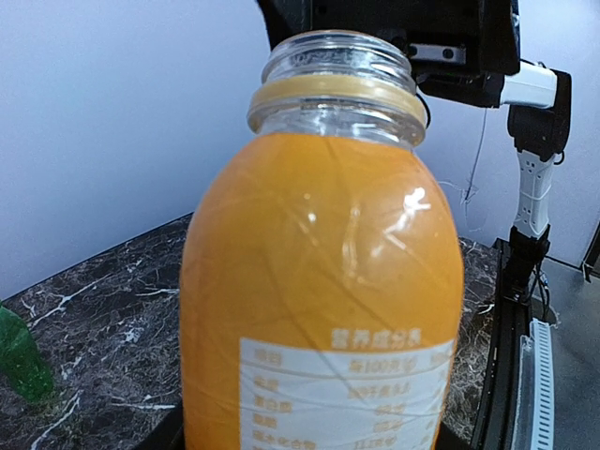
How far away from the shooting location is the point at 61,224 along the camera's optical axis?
0.52 metres

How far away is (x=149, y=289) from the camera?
0.51m

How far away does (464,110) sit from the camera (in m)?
0.74

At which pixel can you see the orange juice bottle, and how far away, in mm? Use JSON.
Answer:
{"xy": [319, 282], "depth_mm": 45}

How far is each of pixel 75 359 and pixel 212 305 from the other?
0.45m

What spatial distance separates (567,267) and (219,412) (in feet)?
3.25

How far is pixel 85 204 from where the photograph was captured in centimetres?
55.3

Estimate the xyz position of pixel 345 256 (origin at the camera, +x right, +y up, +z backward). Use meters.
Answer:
(0.008, -0.004, -0.045)

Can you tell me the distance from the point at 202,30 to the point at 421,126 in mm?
774

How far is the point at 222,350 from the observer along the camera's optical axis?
0.157 feet

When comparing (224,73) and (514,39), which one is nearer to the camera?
(514,39)

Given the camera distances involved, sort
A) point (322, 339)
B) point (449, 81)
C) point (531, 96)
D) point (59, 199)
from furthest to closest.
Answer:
point (59, 199), point (531, 96), point (449, 81), point (322, 339)

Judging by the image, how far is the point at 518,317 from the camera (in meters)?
0.49

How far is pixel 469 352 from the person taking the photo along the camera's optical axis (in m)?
0.42

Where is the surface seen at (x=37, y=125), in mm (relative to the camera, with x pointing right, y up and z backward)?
(-445, 176, -419)

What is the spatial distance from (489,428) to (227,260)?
43.5 centimetres

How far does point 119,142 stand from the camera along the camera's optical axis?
1.902ft

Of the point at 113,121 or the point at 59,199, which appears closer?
the point at 59,199
